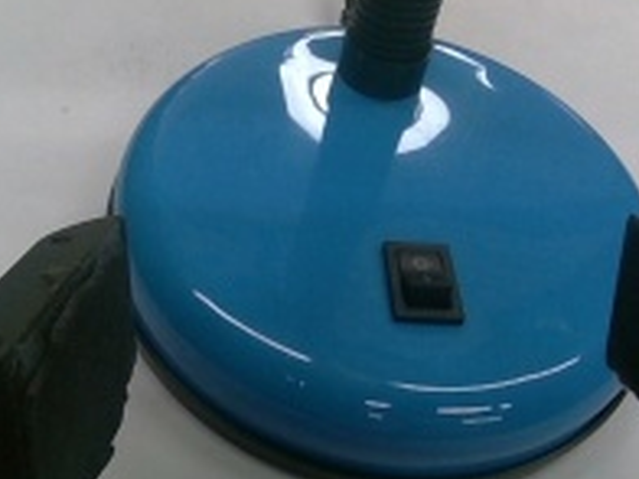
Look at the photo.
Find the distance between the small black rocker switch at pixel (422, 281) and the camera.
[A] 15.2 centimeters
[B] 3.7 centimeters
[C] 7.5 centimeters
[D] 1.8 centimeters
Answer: [A] 15.2 centimeters
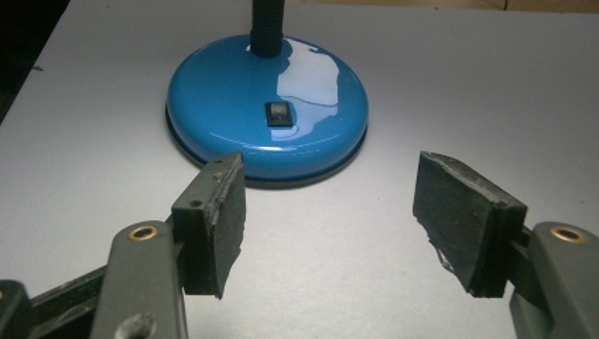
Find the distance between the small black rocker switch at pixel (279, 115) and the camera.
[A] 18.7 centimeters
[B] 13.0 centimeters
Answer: [A] 18.7 centimeters
